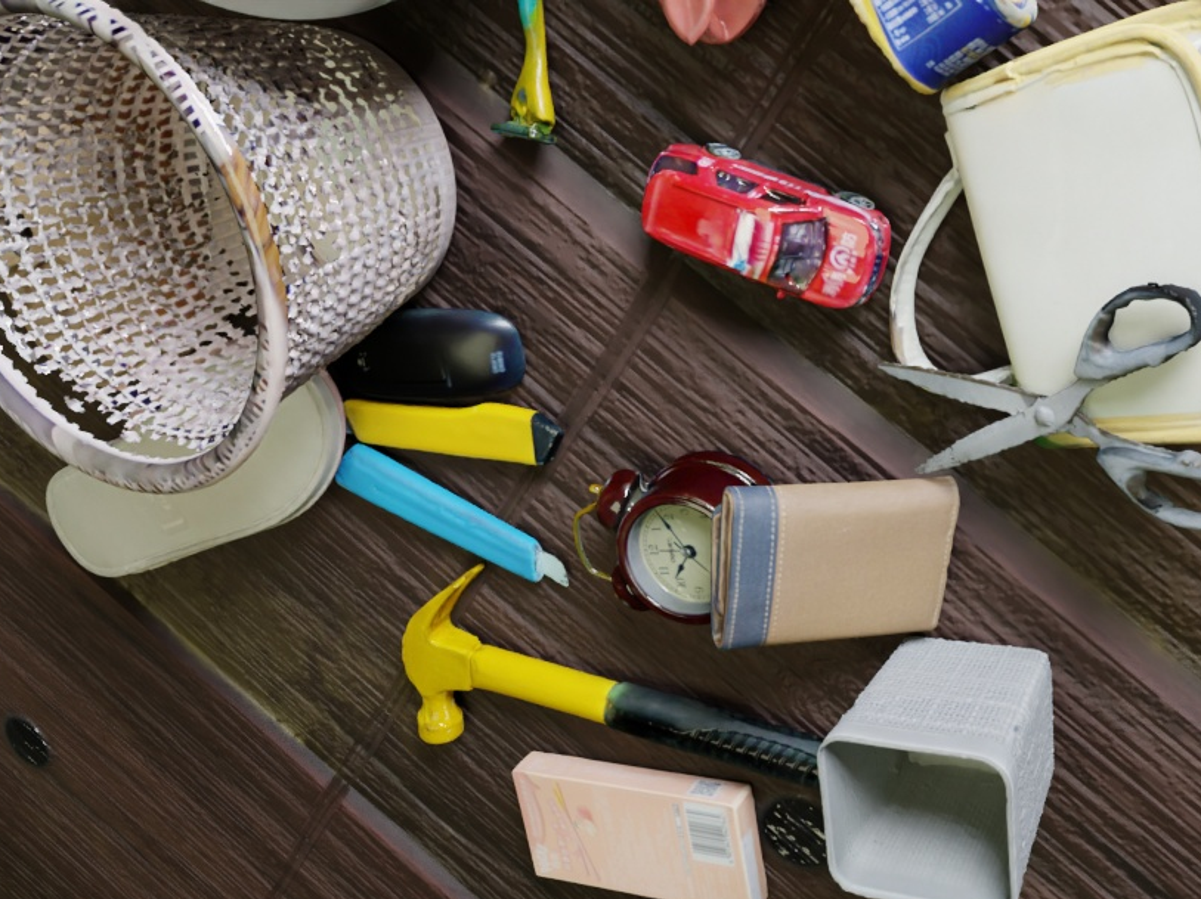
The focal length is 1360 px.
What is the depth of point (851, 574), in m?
0.641
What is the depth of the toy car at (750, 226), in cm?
62.4
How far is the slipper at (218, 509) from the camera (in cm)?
85.3
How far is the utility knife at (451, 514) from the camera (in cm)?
80.4
